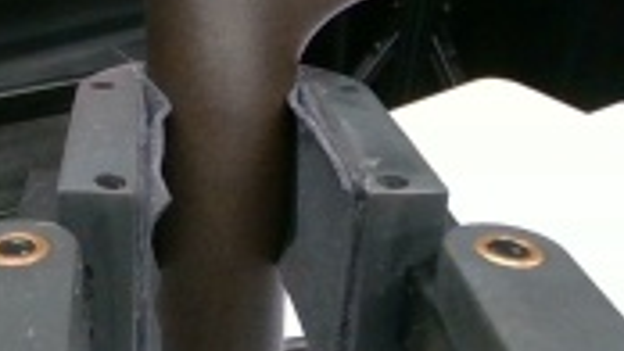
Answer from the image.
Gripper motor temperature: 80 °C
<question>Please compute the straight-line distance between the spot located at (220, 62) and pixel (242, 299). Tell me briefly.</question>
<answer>3.1 centimetres or so.</answer>
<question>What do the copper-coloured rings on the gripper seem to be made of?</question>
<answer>They seem to be made of metal.</answer>
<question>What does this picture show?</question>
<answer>It shows a close view of two grey gripper jaws with a smooth dark brown object between them, in front of a white surface and a dark background.</answer>
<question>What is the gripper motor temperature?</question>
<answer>The gripper motor temperature is 80 °C.</answer>
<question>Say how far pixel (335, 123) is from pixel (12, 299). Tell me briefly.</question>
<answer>About 4.5 centimetres.</answer>
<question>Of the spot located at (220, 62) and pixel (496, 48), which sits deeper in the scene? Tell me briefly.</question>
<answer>Farther: pixel (496, 48)</answer>
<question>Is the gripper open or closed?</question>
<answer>It looks closed around a dark brown object, with the jaws kept apart by it.</answer>
